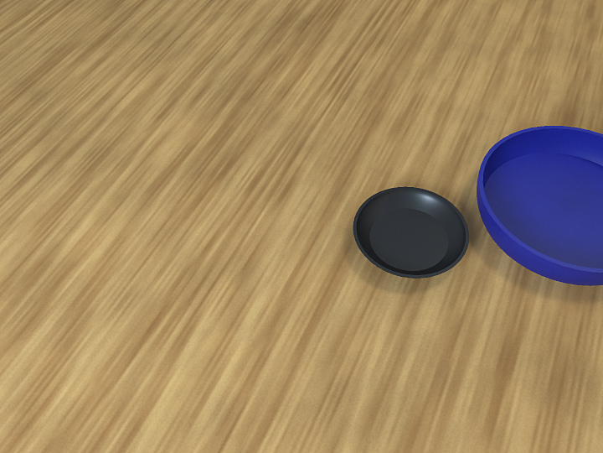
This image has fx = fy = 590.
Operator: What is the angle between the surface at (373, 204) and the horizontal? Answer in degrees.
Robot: roughly 48°
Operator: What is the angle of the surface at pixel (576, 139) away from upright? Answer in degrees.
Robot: roughly 8°
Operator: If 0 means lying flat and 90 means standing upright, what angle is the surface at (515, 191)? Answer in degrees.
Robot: roughly 0°
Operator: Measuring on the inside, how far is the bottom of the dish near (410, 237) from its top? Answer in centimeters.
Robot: roughly 0.8 cm
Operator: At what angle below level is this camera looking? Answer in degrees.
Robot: roughly 52°
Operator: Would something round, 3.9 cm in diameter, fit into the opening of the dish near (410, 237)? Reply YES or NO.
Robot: YES
